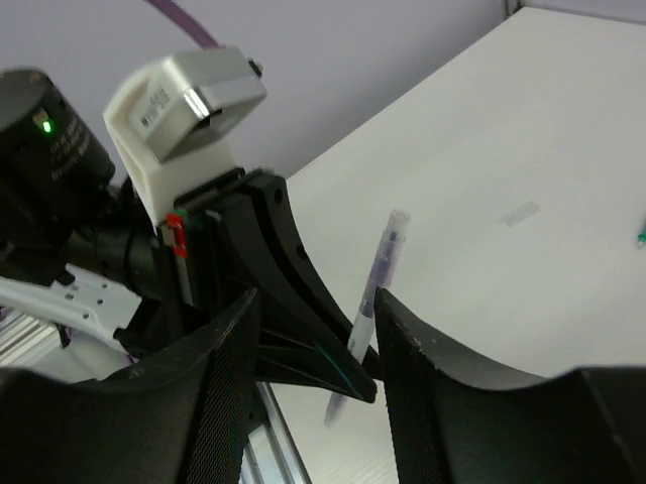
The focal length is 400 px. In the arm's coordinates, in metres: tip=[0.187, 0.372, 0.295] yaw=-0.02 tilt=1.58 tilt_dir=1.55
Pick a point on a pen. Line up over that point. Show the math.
Pen: at (359, 343)
Spot straight below the gripper: (373, 368)
Offset right in the image ≈ -0.001 m
Offset up in the image ≈ 0.007 m
Image right, in the arm's axes = (cos(yaw), sin(yaw)) = (cos(-0.02), sin(-0.02)) = (1.000, -0.020)
Image up, in the arm's axes = (-sin(yaw), cos(yaw)) = (0.020, 1.000)
Move = offset right · image right + offset up · image up = -0.001 · (1.000, -0.020) + 0.007 · (0.020, 1.000) = (-0.001, 0.007) m
Goal = tip + move = (0.187, 0.372) + (-0.001, 0.007) = (0.186, 0.379) m
Distance to move = √((-0.001)² + 0.007²) = 0.007 m
Lined up already (within 0.02 m)? 0.007 < 0.02, so yes
